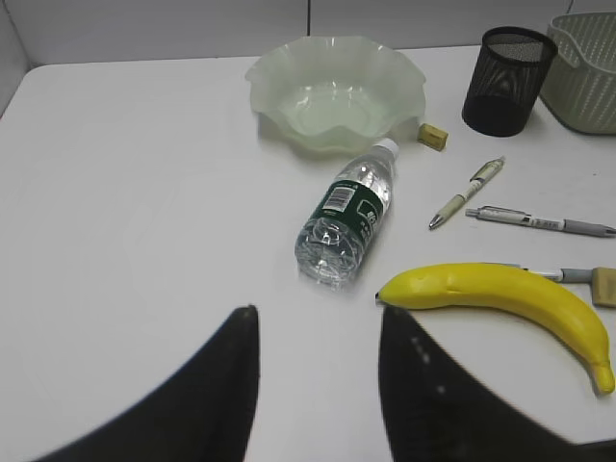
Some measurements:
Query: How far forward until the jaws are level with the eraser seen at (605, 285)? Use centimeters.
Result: 26.3
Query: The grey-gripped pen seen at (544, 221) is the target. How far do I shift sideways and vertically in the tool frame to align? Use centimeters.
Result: 23.0 to the right, 10.6 down
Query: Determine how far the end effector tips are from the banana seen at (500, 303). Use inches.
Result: 12.6
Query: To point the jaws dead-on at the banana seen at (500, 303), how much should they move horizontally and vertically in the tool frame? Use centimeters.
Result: 15.6 to the right, 13.9 down
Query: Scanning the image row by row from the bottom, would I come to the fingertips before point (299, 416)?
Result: no
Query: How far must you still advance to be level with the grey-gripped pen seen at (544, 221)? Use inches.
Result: 13.4
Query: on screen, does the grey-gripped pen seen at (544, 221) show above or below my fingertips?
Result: above
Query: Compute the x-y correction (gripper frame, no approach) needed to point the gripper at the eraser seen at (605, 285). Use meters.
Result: 0.252 to the right, 0.133 down
